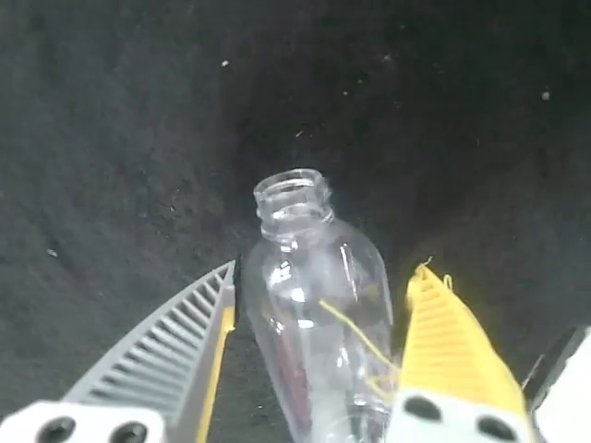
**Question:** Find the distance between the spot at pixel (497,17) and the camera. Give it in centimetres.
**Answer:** 11.1 cm or so.

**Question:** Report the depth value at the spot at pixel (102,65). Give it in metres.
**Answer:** Roughly 0.119 m from the viewpoint.

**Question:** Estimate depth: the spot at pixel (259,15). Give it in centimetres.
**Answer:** 11.2 cm.

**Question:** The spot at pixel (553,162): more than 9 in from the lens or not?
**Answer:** No

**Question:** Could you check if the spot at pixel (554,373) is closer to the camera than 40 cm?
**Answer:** Yes

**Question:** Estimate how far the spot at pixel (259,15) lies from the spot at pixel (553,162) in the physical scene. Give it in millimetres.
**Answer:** About 97 mm, straight-line.

